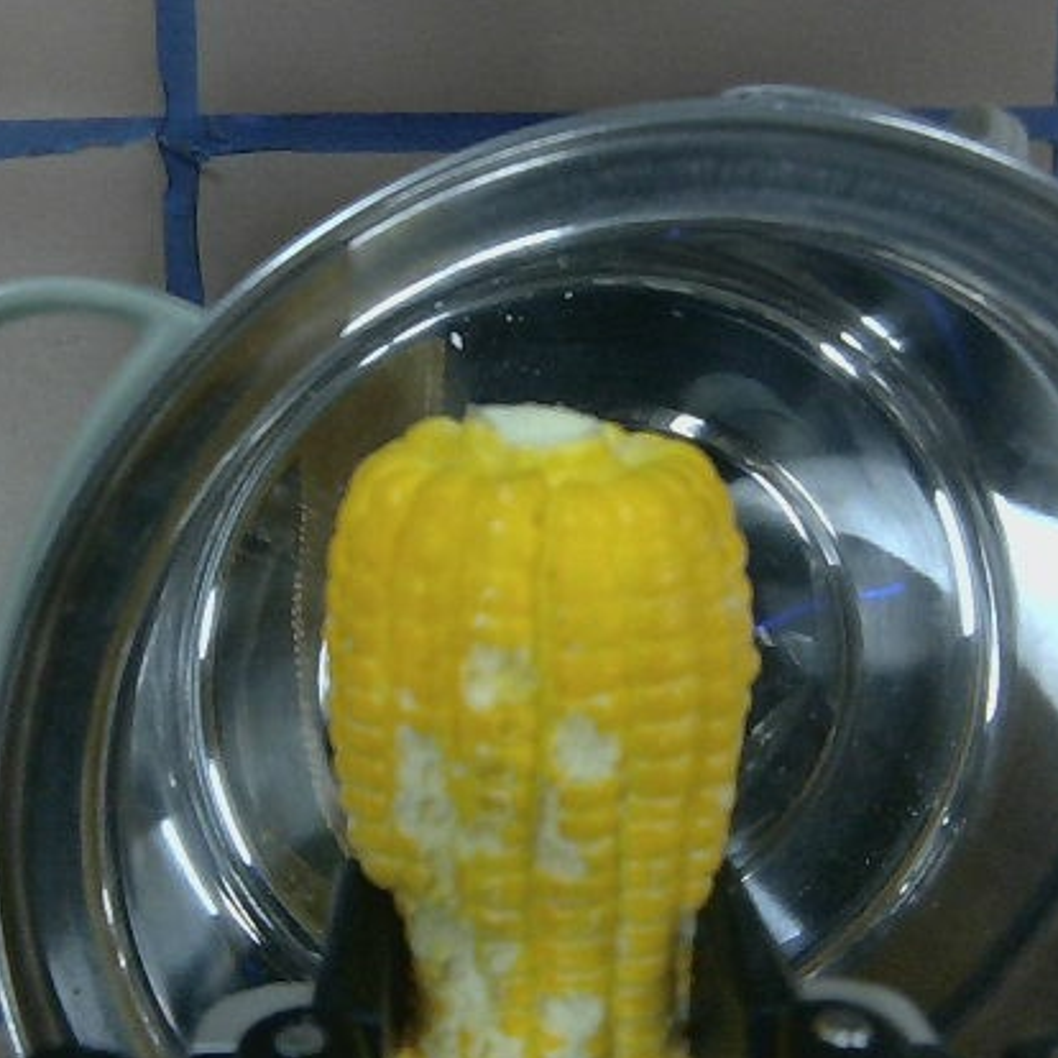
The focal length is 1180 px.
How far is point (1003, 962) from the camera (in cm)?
24.5
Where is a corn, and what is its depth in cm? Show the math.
Location: (545, 660)
Edge pixels: (336, 761), (737, 761)
Span in the image = 737 − 336 = 401 px
Physical span ≈ 4.6 cm
Distance = focal length × physical span / span in the image = 1180 × 4.6 / 401 = 13.5 cm
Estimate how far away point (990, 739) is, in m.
0.27
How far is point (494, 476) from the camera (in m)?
0.13
